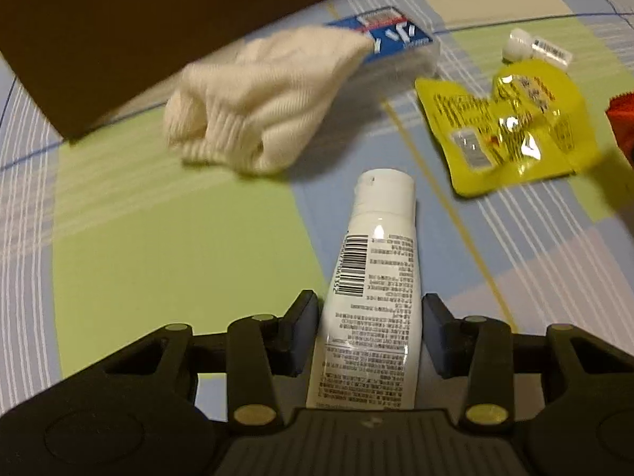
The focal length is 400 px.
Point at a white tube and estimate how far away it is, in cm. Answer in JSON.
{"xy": [369, 337], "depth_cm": 13.6}
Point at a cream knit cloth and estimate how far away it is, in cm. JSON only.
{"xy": [247, 116], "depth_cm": 16.4}
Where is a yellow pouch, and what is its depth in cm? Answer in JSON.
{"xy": [531, 131], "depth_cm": 21.1}
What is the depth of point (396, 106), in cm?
23.0
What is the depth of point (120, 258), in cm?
17.3
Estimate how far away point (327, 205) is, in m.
0.195
